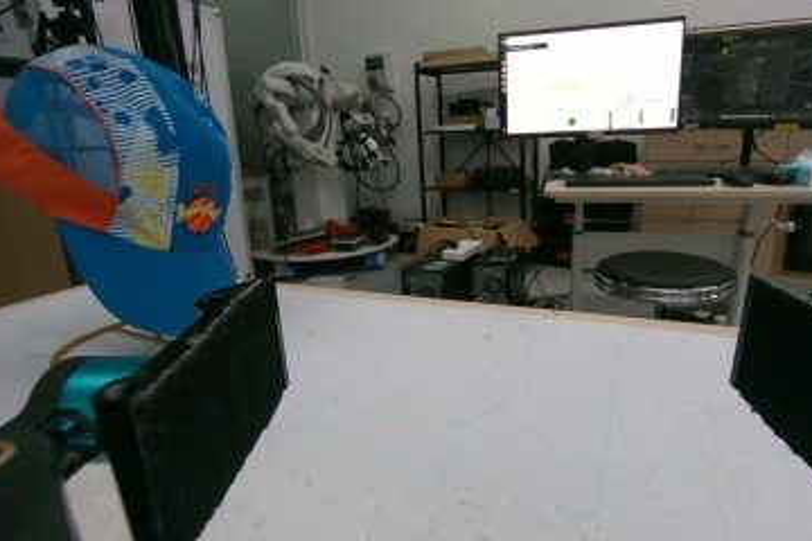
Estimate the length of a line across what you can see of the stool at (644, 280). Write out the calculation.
Real size ≈ 29.8 cm
Opposite edges: (596, 278), (735, 284)
Size in the image = sqrt((735 - 596)^2 + (284 - 278)^2) = 139 px
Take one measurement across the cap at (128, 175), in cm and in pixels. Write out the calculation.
Real size ≈ 15.5 cm
Opposite edges: (61, 237), (206, 105)
Size in the image = sqrt((206 - 61)^2 + (237 - 105)^2) = 196 px
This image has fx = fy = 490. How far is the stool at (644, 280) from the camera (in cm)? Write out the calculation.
Distance from the camera = focal length * real size / size in the image = 490 * 29.8 / 139 = 105.1 cm
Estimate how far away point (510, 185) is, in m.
3.129
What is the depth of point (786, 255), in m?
2.206
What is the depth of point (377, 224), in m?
3.183
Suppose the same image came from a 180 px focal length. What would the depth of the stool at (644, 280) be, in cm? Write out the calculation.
Distance from the camera = focal length * real size / size in the image = 180 * 29.8 / 139 = 38.6 cm
